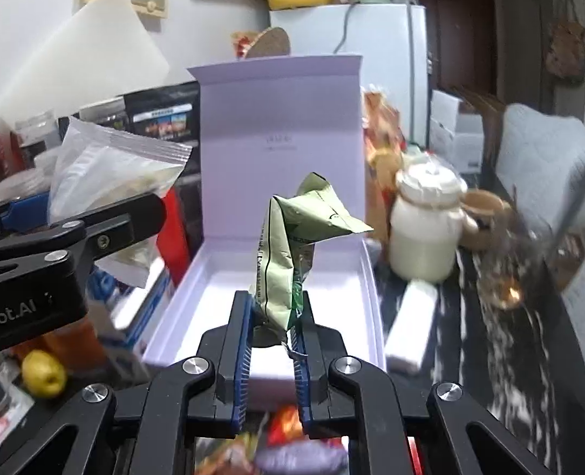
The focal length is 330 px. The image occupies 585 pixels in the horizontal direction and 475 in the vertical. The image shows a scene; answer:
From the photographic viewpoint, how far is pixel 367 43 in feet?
2.93

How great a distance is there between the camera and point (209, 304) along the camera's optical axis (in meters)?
0.42

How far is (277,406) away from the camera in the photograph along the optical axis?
285mm

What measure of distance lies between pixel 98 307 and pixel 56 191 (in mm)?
147

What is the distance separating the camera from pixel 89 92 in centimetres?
43.8

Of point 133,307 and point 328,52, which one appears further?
point 328,52

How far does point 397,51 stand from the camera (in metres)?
0.88

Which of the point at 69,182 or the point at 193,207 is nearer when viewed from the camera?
the point at 69,182

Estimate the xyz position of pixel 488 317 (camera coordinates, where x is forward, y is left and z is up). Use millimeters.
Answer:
(367, -252, -106)

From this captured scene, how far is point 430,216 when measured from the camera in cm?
37.7

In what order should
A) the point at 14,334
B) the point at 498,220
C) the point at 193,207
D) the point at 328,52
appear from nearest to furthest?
the point at 14,334 < the point at 498,220 < the point at 193,207 < the point at 328,52

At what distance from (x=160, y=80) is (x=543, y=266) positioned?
79.5cm

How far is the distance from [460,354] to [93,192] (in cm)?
37.6

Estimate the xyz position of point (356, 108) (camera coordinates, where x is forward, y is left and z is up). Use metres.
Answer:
(0.414, -0.087, 0.171)

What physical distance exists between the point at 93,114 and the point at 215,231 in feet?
0.75

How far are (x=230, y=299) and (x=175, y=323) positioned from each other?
0.10 m

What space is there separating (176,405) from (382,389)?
0.151 feet

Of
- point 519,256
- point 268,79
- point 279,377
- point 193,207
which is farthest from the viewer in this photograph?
point 193,207

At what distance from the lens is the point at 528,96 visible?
94.99 inches

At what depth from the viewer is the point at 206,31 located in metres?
0.76

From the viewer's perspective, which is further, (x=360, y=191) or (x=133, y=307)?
(x=360, y=191)

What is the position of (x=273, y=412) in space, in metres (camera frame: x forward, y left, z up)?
(0.290, 0.016, -0.169)

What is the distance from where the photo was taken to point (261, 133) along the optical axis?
0.43m
